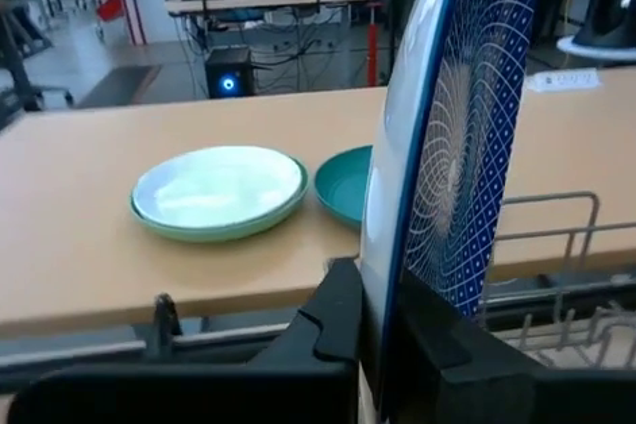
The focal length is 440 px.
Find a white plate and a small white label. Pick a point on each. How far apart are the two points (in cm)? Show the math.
White plate: pixel (216, 188), depth ≈ 60.6 cm
Small white label: pixel (567, 80), depth ≈ 109.0 cm
Difference in the image plane ≈ 82.6 cm
Depth difference = 109.0 - 60.6 = 48.4 cm
Distance = √(difference in the image plane² + depth difference²) = √(82.6² + 48.4²) = 95.7 cm
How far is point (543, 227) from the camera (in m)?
0.551
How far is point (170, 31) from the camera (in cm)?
486.2
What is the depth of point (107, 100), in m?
3.301
